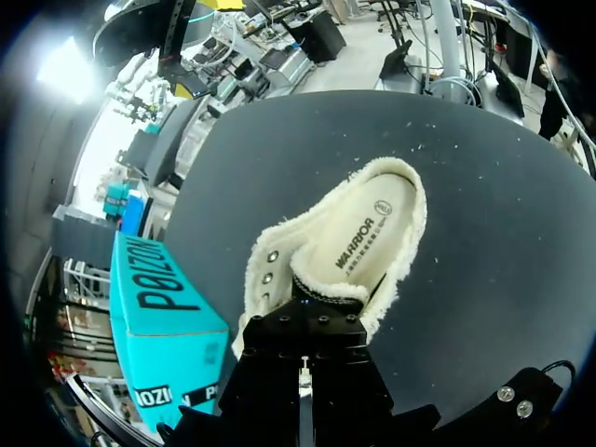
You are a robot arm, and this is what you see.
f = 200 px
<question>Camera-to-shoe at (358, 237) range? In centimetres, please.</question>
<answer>14.0</answer>
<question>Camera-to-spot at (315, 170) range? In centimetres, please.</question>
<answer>24.1</answer>
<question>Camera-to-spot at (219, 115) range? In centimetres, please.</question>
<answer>100.6</answer>
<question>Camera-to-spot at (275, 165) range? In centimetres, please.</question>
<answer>28.3</answer>
